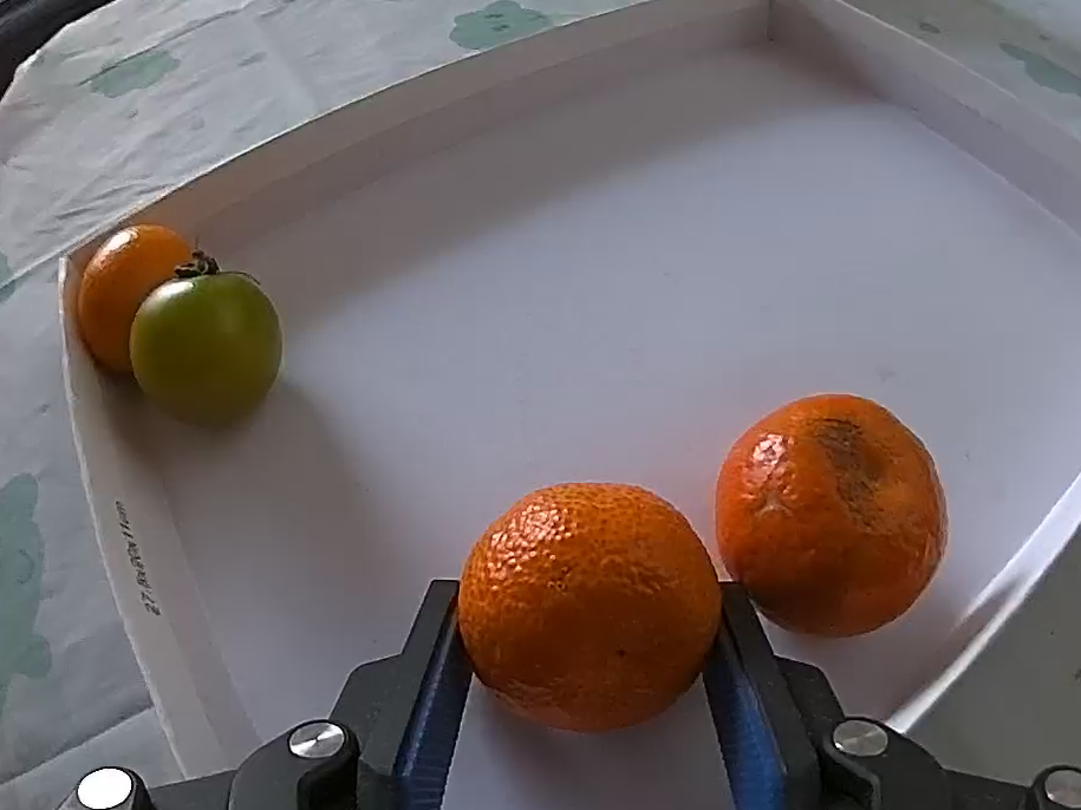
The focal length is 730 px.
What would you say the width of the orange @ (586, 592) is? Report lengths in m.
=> ~0.037 m.
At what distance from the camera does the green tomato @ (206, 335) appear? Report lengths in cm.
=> ~14.0 cm.
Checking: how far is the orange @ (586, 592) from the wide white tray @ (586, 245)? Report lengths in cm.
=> ~11.9 cm.
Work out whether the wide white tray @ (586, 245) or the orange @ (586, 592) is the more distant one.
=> The wide white tray.
